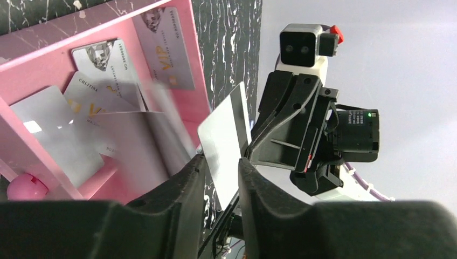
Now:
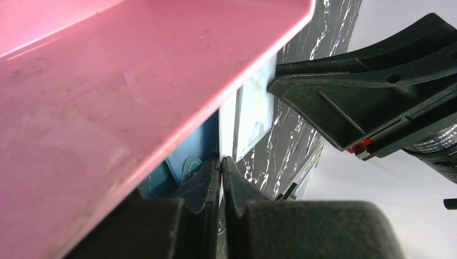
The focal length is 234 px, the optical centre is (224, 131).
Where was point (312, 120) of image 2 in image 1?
moved
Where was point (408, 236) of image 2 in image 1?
hidden
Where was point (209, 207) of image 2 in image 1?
on the gripper
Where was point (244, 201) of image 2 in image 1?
on the gripper
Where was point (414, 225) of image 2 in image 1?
hidden
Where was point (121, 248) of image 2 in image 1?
on the gripper
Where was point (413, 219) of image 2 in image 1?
hidden
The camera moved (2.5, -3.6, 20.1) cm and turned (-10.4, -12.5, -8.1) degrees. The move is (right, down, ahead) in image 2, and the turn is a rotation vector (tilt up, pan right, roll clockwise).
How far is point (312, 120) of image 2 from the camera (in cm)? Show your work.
Match in image 1: it moved, so can't triangulate
Estimated depth: about 19.5 cm
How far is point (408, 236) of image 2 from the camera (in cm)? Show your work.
Match in image 1: hidden, so can't triangulate
Estimated depth: about 63.7 cm
